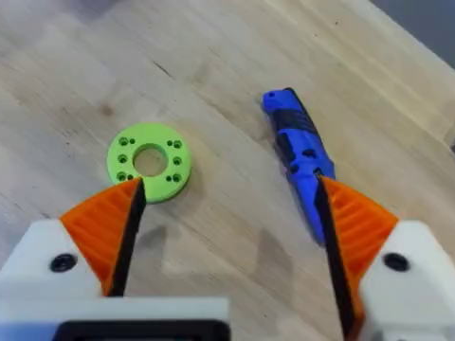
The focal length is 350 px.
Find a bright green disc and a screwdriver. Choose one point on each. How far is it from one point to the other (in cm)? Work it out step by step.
Bright green disc: pixel (151, 162), depth ≈ 39.3 cm
Screwdriver: pixel (299, 151), depth ≈ 40.6 cm
Difference across the image ≈ 17.1 cm
Depth difference = 40.6 - 39.3 = 1.3 cm
Distance = √(difference across the image² + depth difference²) = √(17.1² + 1.3²) = 17.1 cm
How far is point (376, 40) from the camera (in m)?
0.529
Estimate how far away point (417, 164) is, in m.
0.488
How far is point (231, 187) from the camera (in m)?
0.413
